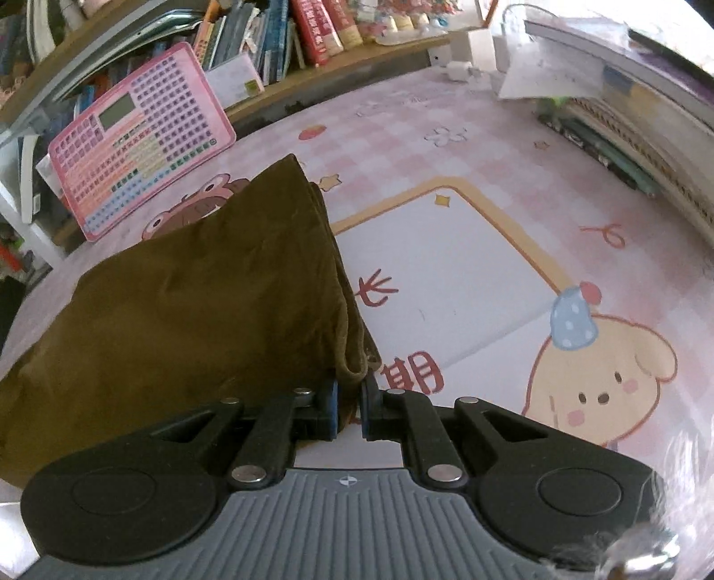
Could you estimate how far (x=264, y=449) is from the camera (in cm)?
6.4

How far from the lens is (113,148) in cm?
40.3

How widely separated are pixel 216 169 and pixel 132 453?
51.7cm

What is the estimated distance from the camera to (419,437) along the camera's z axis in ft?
0.23

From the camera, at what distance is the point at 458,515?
0.149 ft

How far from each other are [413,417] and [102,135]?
0.61 meters

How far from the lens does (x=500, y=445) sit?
63mm

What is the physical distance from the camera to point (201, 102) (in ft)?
1.41

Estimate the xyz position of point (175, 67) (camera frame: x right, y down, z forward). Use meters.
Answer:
(-0.288, -0.378, 0.385)

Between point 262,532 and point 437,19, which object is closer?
point 262,532

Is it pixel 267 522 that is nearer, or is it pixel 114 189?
pixel 267 522

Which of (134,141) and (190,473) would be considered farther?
(134,141)

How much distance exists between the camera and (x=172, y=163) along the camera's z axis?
454mm

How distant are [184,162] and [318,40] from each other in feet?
1.06

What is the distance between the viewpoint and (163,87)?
1.293 feet

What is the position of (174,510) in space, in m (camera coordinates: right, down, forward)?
(-0.030, 0.035, 0.043)

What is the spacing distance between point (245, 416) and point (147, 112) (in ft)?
1.82
